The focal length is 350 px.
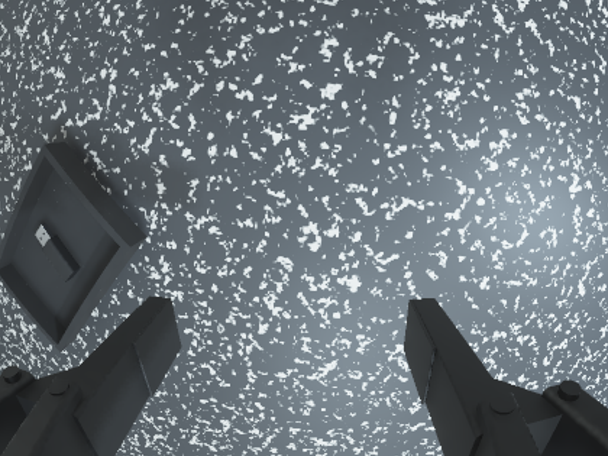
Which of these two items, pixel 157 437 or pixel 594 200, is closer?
pixel 594 200

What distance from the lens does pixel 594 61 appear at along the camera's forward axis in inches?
5.65

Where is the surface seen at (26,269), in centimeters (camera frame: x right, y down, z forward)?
(-21.4, 3.3, 21.1)

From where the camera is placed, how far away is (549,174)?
0.17 meters

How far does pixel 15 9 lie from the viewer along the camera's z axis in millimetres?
161

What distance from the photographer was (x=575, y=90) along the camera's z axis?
15.1 centimetres

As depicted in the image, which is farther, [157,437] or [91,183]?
[157,437]

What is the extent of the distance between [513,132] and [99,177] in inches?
9.50

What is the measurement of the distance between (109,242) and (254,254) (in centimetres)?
9.4

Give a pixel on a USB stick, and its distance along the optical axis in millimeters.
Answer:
[57,254], 192 millimeters

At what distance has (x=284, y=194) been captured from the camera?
0.600 ft

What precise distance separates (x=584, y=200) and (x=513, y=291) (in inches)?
2.91

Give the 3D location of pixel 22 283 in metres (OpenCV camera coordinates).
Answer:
(-0.220, 0.043, 0.211)

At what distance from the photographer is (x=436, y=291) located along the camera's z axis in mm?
191

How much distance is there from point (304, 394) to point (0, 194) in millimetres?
271

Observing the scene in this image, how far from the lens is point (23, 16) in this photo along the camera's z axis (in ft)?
0.53

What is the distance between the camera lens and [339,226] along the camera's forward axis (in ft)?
0.61
